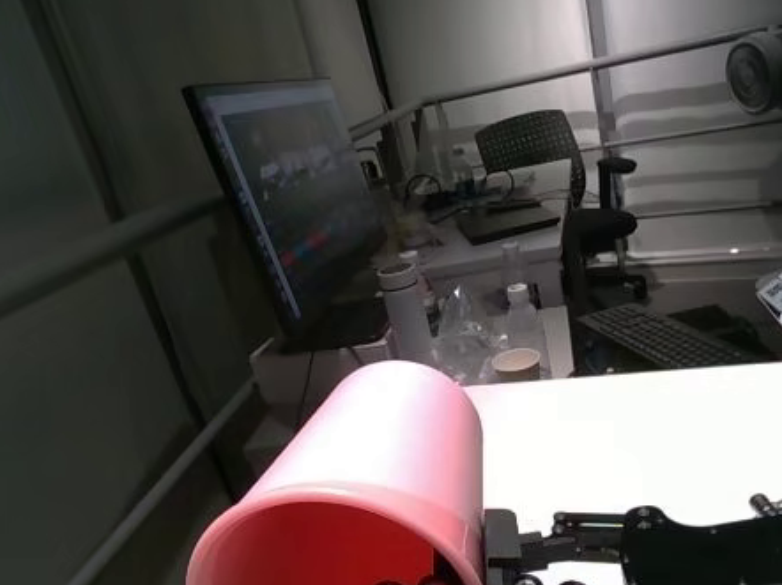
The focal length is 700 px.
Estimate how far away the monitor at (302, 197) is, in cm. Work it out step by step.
Actual size ≈ 36.4 cm
Endpoints: (254, 83), (341, 288)
Size in the image = √((341 - 254)² + (288 - 83)²) = 223 px
Depth = focal length · actual size / size in the image = 700 · 36.4 / 223 = 114.3 cm
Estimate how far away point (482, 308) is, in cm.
129.2
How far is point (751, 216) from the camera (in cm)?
294.7
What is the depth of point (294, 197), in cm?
113.7
